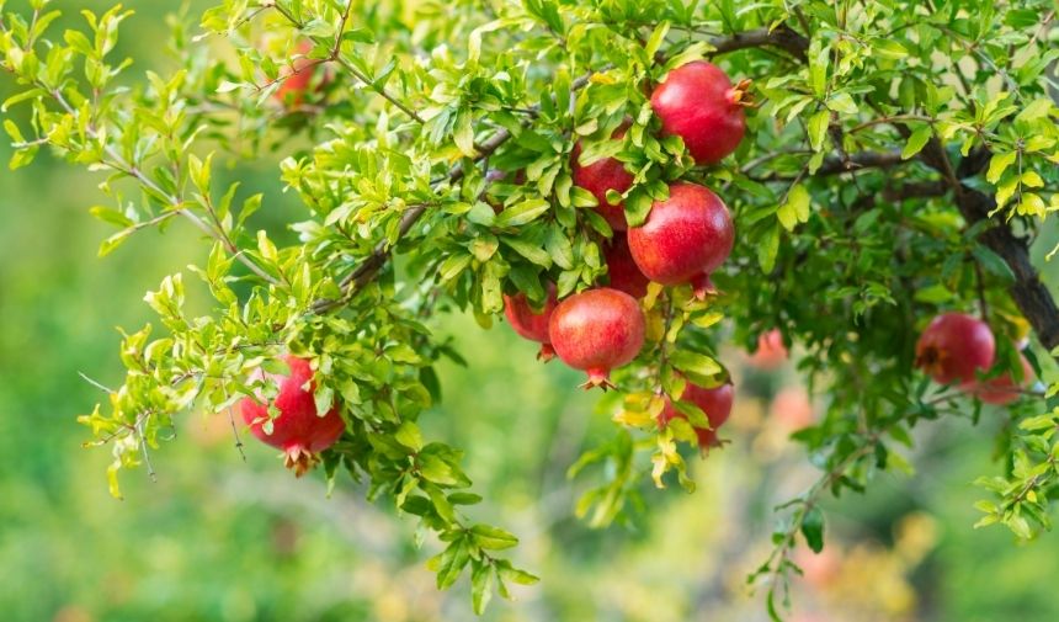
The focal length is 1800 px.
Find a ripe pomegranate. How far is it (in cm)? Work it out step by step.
Position in the image: (294, 418)
Edge pixels: (276, 375), (314, 464)
Span in the image = √((314 - 276)² + (464 - 375)²) = 97 px
Physical span ≈ 8.2 cm
Depth = focal length · physical span / span in the image = 1800 · 8.2 / 97 = 152.2 cm
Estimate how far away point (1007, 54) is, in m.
1.583
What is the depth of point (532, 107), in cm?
152.2
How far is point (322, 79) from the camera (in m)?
1.950
